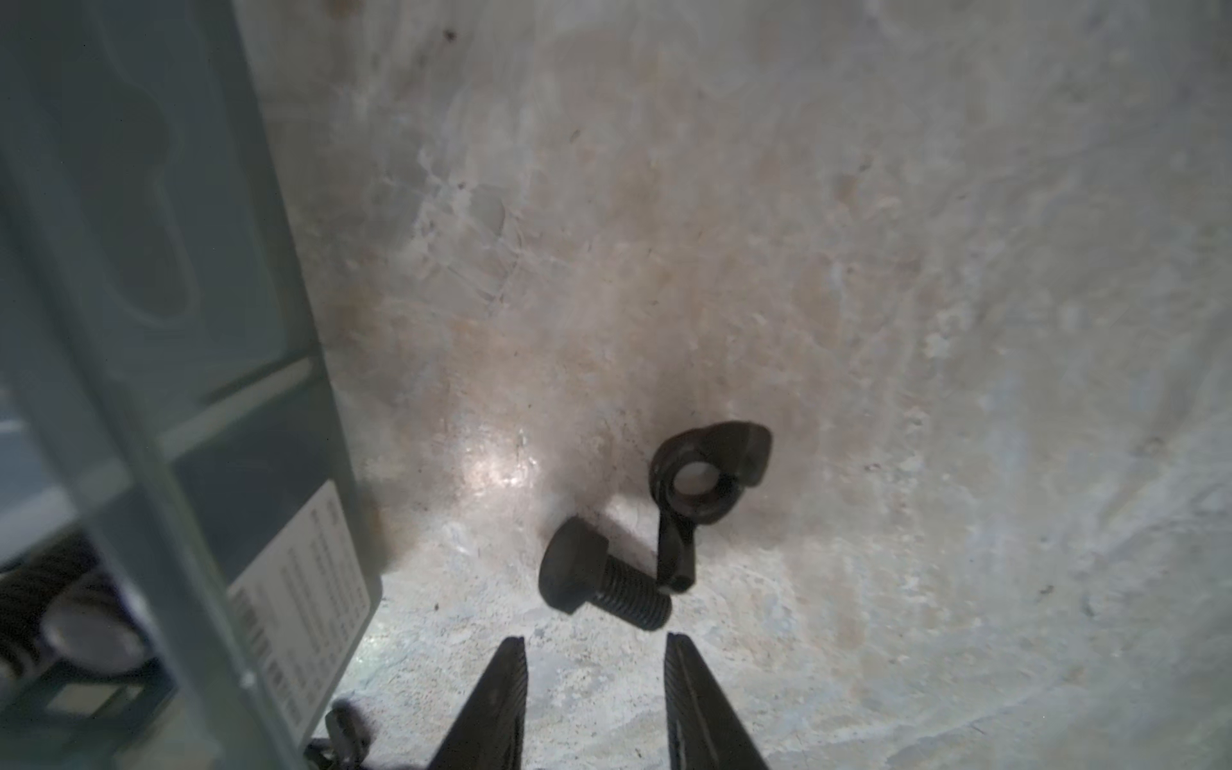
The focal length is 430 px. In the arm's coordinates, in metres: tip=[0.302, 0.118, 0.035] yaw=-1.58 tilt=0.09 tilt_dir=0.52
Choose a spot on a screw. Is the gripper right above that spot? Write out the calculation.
Screw: at (599, 588)
Spot straight below the gripper: (604, 605)
Gap right in the image ≈ -0.001 m
Gap up in the image ≈ 0.007 m
Image right, in the arm's axes = (cos(yaw), sin(yaw)) = (cos(-1.58), sin(-1.58)) = (-0.009, -1.000)
Image up, in the arm's axes = (-sin(yaw), cos(yaw)) = (1.000, -0.009)
Move = gap right × image right + gap up × image up = -0.001 × (-0.009, -1.000) + 0.007 × (1.000, -0.009) = (0.007, 0.001) m
Goal = tip + move = (0.302, 0.118) + (0.007, 0.001) = (0.309, 0.119) m
Distance to move = √(0.007² + 0.001²) = 0.007 m
Lined up (within 0.02 m)? 0.007 < 0.02, so yes
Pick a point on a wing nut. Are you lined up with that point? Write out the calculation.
Wing nut: at (699, 487)
Spot straight below the gripper: (604, 605)
Gap right in the image ≈ 0.022 m
Gap up in the image ≈ 0.027 m
Image right, in the arm's axes = (cos(yaw), sin(yaw)) = (cos(-1.58), sin(-1.58)) = (-0.009, -1.000)
Image up, in the arm's axes = (-sin(yaw), cos(yaw)) = (1.000, -0.009)
Move = gap right × image right + gap up × image up = 0.022 × (-0.009, -1.000) + 0.027 × (1.000, -0.009) = (0.027, -0.022) m
Goal = tip + move = (0.302, 0.118) + (0.027, -0.022) = (0.329, 0.096) m
Distance to move = √(0.027² + (-0.022)²) = 0.035 m
Lined up (within 0.02 m)? 0.035 ≥ 0.02, so no
